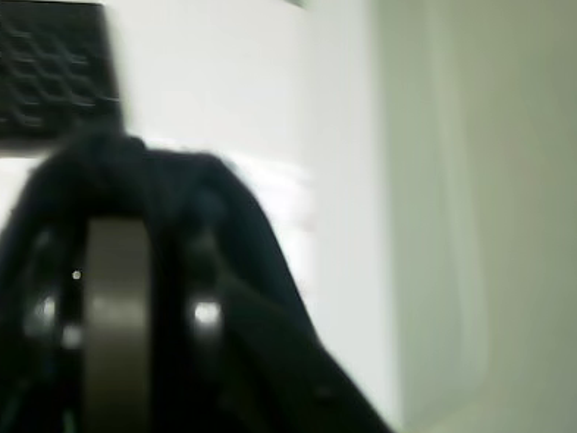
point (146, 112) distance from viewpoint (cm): 55.4
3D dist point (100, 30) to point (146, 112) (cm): 6.9
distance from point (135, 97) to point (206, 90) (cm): 5.3
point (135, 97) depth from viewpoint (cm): 55.7
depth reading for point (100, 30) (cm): 56.8
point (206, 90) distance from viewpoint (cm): 58.3
